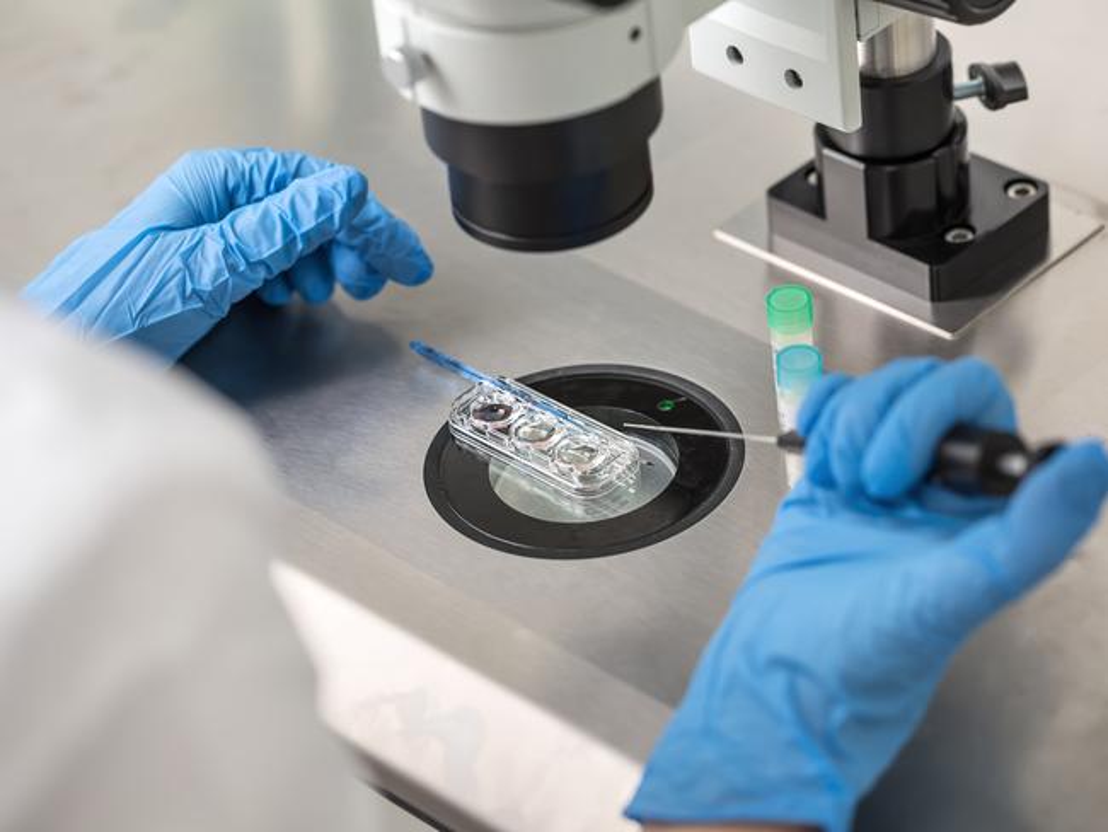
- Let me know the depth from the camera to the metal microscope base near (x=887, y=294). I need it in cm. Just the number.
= 90.1
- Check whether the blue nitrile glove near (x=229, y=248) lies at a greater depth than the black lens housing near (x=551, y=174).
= Yes.
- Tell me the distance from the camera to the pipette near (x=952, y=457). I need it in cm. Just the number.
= 73.0
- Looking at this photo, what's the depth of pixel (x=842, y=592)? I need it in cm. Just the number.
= 72.6
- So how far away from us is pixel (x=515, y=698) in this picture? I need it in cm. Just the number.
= 78.4
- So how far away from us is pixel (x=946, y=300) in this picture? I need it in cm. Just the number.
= 89.4
